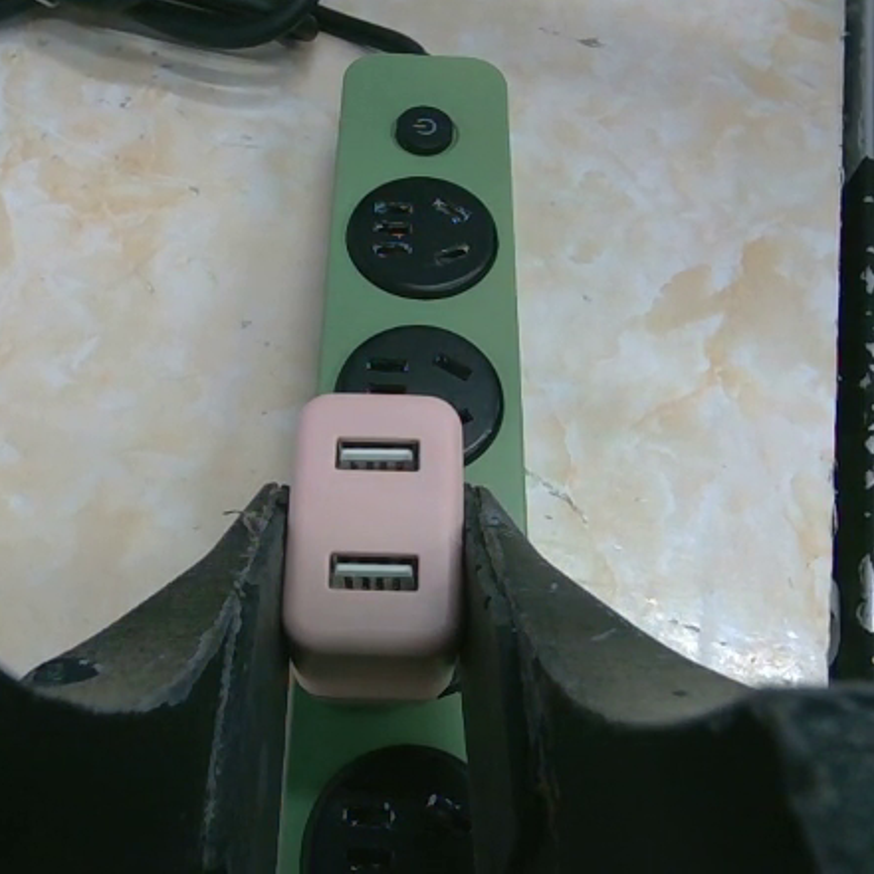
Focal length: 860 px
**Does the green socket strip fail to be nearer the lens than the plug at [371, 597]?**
yes

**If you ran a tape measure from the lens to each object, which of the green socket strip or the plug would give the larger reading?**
the green socket strip

